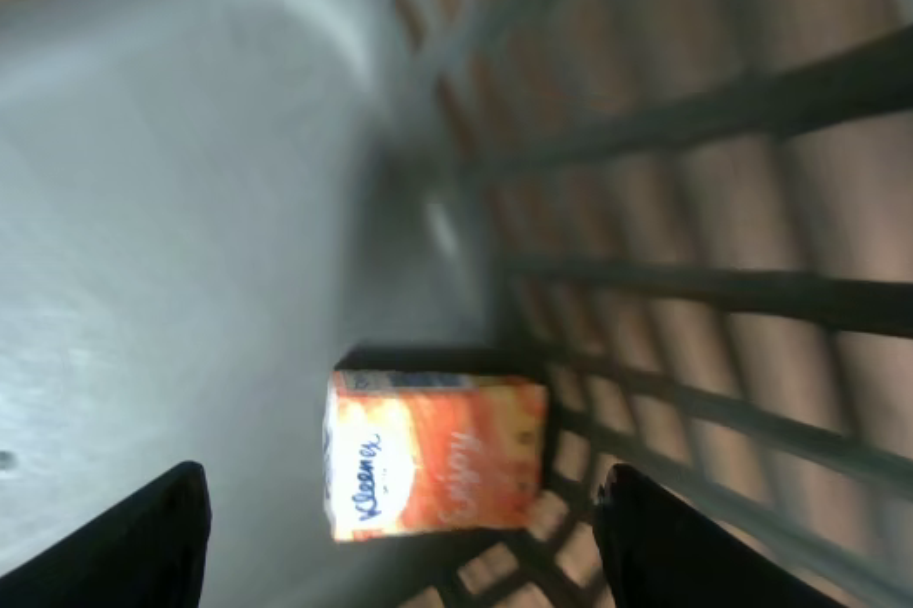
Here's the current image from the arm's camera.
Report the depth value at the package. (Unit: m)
0.193
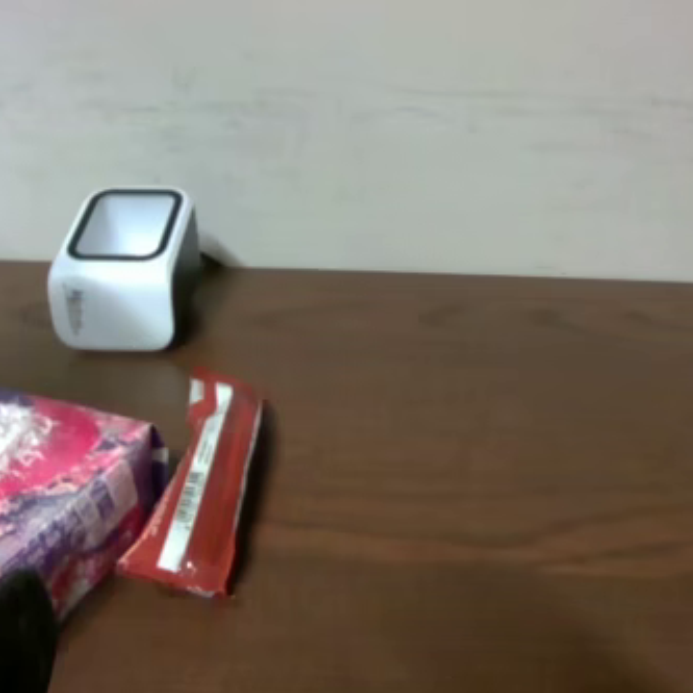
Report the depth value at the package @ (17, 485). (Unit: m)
0.279
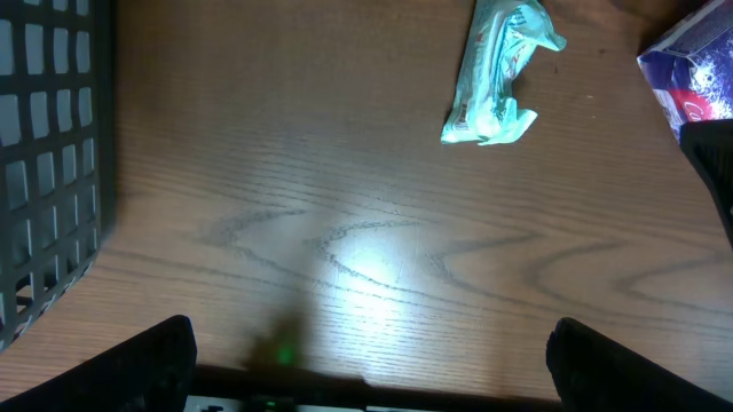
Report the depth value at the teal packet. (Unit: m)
0.247
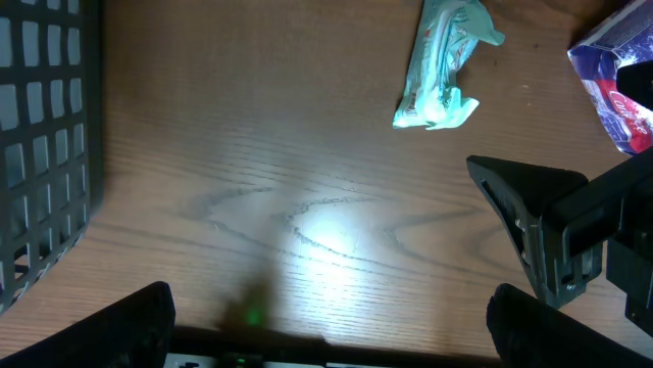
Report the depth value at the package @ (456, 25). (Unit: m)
0.246
